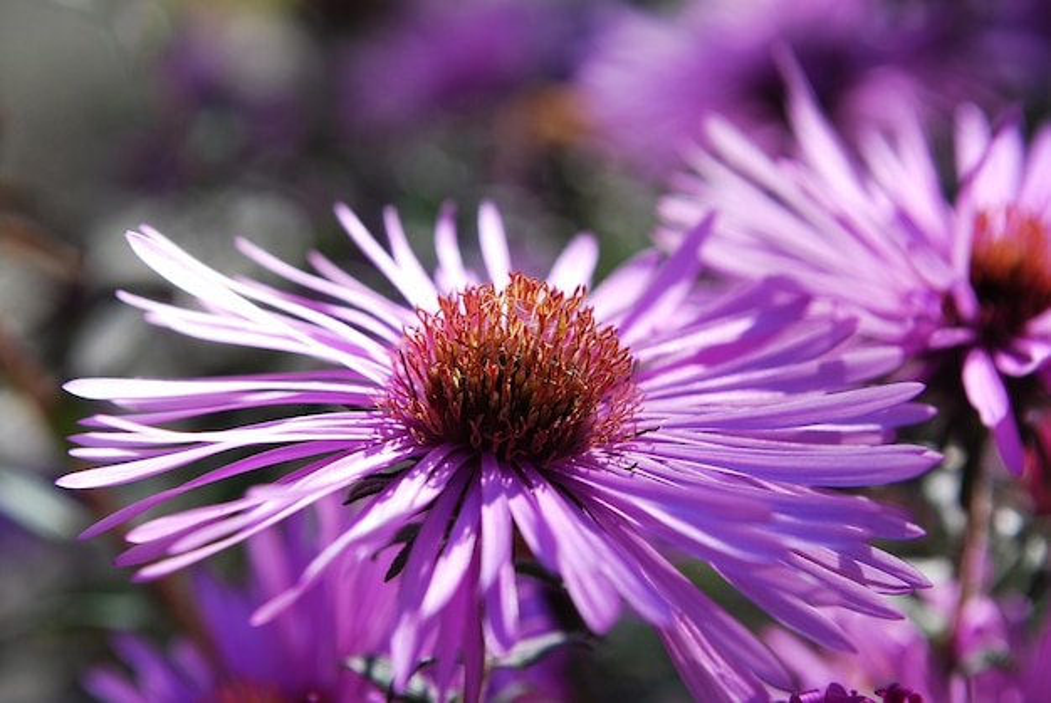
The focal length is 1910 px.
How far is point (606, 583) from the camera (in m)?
0.08
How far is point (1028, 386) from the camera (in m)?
0.10
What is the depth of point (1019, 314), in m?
0.10
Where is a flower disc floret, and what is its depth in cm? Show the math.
Location: (512, 374)
Edges: (395, 364), (633, 385)
Apparent size = √((633 − 395)² + (385 − 364)²) = 239 px
Real size ≈ 1.2 cm
Depth = focal length × real size / apparent size = 1910 × 1.2 / 239 = 9.6 cm
